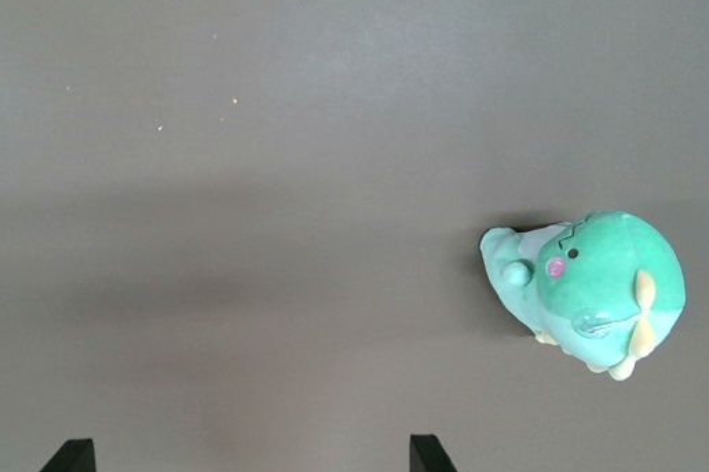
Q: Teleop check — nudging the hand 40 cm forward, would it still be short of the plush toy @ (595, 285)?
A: no
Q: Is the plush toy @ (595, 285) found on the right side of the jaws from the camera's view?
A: yes
